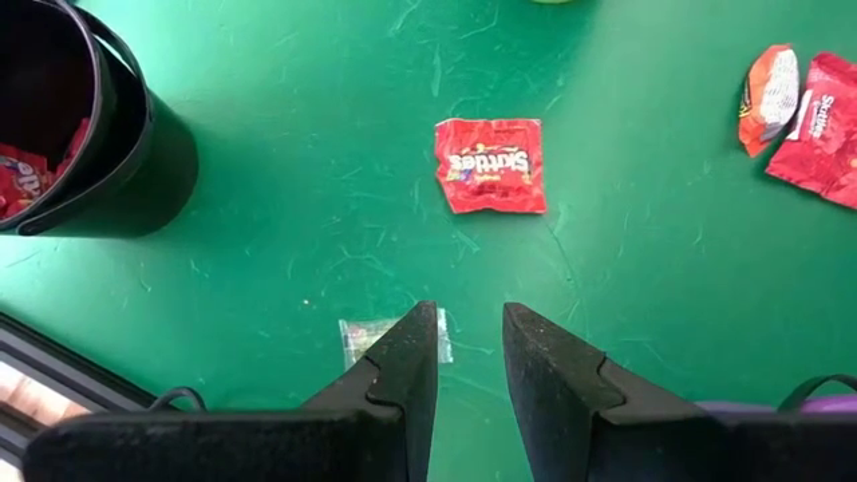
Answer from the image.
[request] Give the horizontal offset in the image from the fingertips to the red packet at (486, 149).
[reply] Best guess: 2.9 centimetres right.
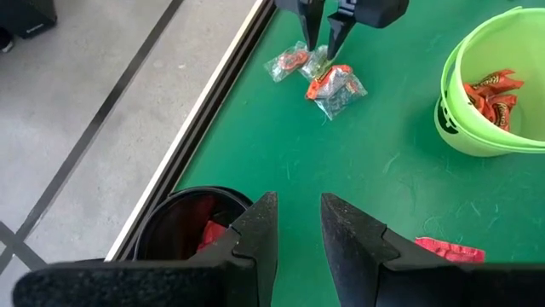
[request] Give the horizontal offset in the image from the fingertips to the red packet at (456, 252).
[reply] Best guess: 21.2 centimetres right.
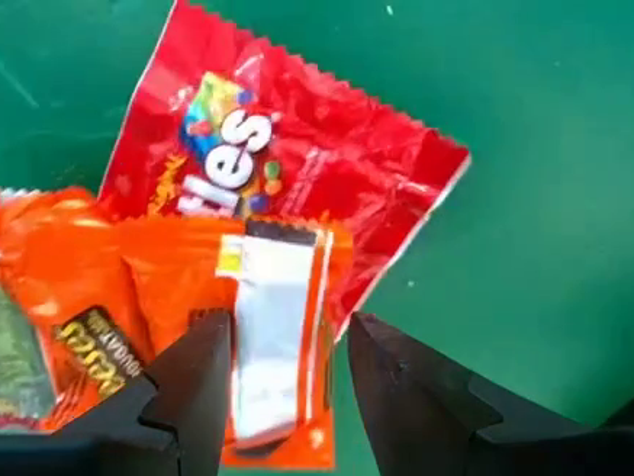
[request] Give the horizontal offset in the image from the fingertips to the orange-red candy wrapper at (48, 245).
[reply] Best guess: 5.9 centimetres left.
